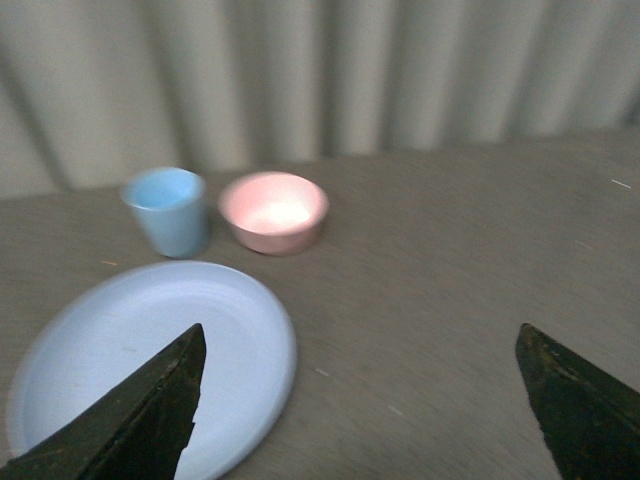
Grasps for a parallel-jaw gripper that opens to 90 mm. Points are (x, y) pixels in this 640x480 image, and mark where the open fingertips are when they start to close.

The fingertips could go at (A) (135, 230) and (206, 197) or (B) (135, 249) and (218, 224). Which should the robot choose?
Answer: A

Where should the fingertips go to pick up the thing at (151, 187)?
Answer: [[128, 219], [208, 199]]

